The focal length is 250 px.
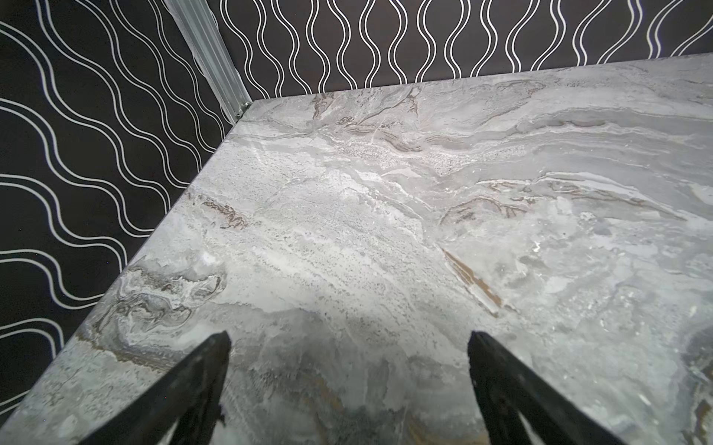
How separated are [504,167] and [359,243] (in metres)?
0.150

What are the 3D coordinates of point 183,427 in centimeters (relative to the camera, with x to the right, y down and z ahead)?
(-5.2, 6.4, 7.8)

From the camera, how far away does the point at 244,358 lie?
159 millimetres

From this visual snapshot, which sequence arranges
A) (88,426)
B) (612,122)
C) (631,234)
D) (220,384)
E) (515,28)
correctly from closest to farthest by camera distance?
(220,384)
(88,426)
(631,234)
(612,122)
(515,28)

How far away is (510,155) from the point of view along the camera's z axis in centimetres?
23.6

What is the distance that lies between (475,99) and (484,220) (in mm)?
186

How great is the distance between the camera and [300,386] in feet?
0.472

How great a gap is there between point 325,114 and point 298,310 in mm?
257

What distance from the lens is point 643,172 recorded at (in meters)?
0.198

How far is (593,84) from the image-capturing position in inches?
11.31

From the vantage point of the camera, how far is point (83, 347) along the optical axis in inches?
7.14

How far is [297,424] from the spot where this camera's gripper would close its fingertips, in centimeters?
7.4

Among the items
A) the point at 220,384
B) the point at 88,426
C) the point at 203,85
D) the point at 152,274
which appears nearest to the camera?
the point at 220,384

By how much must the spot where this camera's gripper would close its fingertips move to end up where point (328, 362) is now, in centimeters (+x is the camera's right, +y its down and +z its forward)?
(-1.2, 3.6, 5.5)

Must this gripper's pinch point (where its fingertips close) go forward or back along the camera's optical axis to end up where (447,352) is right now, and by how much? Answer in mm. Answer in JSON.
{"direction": "forward", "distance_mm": 48}

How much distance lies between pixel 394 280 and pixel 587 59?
1.392ft

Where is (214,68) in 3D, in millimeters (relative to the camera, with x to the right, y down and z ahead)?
(-224, -215, 410)

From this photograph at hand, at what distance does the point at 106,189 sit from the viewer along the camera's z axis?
27.1cm

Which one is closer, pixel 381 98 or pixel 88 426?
pixel 88 426

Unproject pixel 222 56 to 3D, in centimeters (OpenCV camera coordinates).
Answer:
(-21.1, -23.3, 41.1)

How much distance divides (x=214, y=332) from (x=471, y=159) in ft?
0.838

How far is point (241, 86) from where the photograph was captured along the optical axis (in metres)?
0.447

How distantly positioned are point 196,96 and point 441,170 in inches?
15.17

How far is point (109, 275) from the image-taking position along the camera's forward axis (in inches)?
10.74

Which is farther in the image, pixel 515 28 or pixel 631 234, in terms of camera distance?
pixel 515 28

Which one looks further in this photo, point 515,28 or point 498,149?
point 515,28

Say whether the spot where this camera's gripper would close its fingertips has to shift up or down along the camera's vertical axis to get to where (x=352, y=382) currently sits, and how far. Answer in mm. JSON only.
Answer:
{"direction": "down", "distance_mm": 41}
